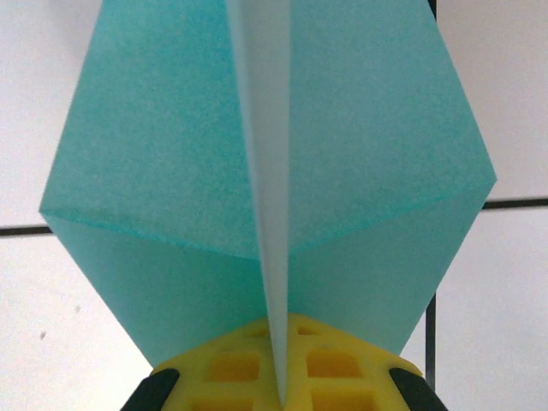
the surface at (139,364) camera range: 5 inches
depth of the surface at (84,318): 5 inches
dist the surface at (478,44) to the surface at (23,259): 7 inches
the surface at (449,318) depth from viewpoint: 5 inches
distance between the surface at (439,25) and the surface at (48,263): 7 inches
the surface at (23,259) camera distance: 5 inches
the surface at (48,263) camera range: 5 inches
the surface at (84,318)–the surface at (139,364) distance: 1 inch
